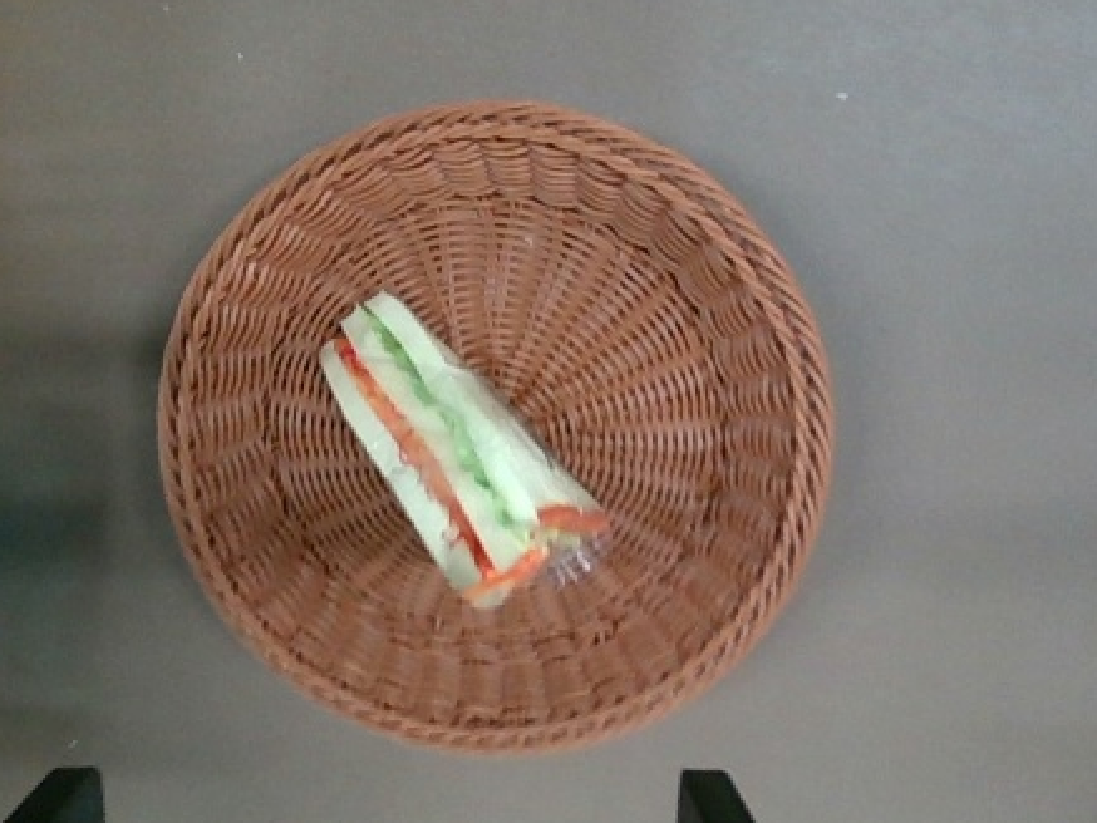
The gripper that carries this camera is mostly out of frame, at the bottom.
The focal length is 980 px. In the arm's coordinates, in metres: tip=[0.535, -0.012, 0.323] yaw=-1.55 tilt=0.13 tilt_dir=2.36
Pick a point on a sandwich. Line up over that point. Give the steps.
Sandwich: pixel (460, 457)
Where the gripper would land: (488, 466)
Offset right in the image: about -0.011 m
Offset up in the image: about 0.001 m
Image right, in the arm's axes = (cos(yaw), sin(yaw)) = (cos(-1.55), sin(-1.55)) = (0.021, -1.000)
Image up, in the arm's axes = (-sin(yaw), cos(yaw)) = (1.000, 0.021)
Move = offset right * image right + offset up * image up = -0.011 * (0.021, -1.000) + 0.001 * (1.000, 0.021) = (0.001, 0.011) m
Target = tip + move = (0.535, -0.012) + (0.001, 0.011) = (0.536, -0.001) m
Distance to move = sqrt(0.001^2 + 0.011^2) = 0.011 m
Lined up already (within 0.02 m)? 0.011 < 0.02, so yes
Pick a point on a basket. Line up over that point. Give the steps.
Basket: pixel (716, 337)
Where the gripper would land: (488, 466)
Offset right in the image: about 0.098 m
Offset up in the image: about 0.039 m
Image right, in the arm's axes = (cos(yaw), sin(yaw)) = (cos(-1.55), sin(-1.55)) = (0.021, -1.000)
Image up, in the arm's axes = (-sin(yaw), cos(yaw)) = (1.000, 0.021)
Move = offset right * image right + offset up * image up = 0.098 * (0.021, -1.000) + 0.039 * (1.000, 0.021) = (0.041, -0.097) m
Target = tip + move = (0.535, -0.012) + (0.041, -0.097) = (0.576, -0.109) m
Distance to move = sqrt(0.041^2 + (-0.097)^2) = 0.105 m
Lined up already (within 0.02 m)? 0.105 >= 0.02, so no
